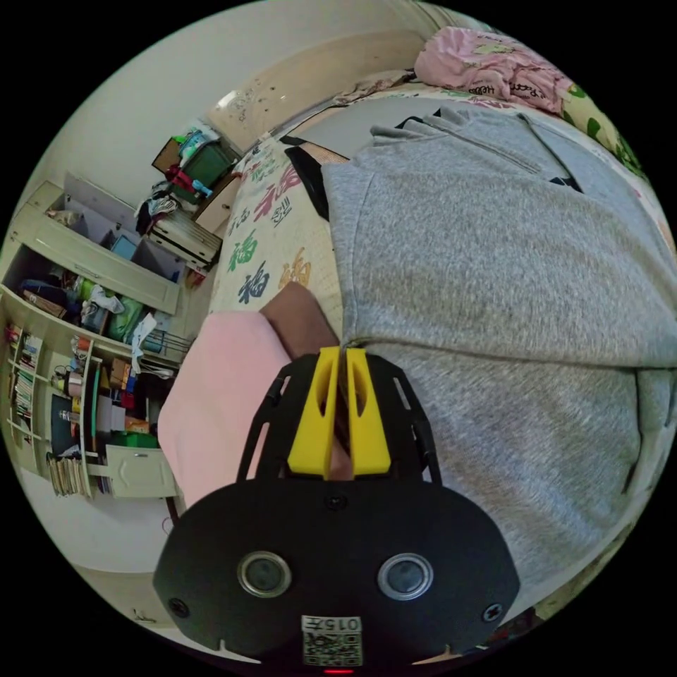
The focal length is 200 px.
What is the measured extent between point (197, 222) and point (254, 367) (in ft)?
7.888

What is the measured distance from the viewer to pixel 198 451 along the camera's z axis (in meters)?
0.237

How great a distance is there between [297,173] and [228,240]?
0.404 meters

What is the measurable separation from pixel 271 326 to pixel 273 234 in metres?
0.358

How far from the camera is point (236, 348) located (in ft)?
0.760

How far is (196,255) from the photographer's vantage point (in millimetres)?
2095

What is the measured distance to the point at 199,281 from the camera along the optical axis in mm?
2446

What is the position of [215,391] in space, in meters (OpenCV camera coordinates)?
(-0.168, 0.061, 0.232)

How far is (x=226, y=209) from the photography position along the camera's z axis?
1592 millimetres

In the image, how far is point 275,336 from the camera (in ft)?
0.842

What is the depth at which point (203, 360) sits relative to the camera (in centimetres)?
24.4

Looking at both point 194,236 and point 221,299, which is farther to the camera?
point 194,236

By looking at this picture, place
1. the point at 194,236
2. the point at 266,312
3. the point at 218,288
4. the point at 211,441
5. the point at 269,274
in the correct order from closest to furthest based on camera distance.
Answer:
the point at 211,441 → the point at 266,312 → the point at 269,274 → the point at 218,288 → the point at 194,236

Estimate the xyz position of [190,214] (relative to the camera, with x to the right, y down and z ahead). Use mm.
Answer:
(-1910, -1676, 1755)

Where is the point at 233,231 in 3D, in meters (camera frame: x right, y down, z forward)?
(-0.467, -0.495, 0.707)

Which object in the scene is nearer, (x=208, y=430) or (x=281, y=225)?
(x=208, y=430)

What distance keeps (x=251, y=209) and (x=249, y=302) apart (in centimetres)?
56.4

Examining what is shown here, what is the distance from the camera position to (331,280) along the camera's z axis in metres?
0.313

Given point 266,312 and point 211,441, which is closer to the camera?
point 211,441

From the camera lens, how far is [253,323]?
0.255 meters

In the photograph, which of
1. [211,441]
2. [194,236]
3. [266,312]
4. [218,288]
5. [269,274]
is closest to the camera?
[211,441]

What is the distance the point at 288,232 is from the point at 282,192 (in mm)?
284

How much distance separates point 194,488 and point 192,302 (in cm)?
312.0
